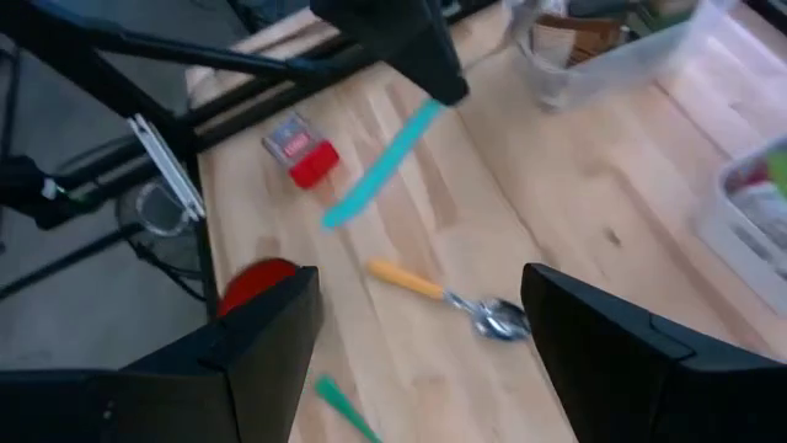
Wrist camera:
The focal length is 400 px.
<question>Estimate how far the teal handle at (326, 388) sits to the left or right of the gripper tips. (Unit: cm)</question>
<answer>8.0cm left.</answer>
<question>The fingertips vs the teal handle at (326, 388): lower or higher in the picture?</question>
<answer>Higher.</answer>
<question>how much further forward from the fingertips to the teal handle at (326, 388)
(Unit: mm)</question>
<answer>About 240mm.</answer>
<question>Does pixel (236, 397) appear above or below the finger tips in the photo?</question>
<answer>Below.</answer>
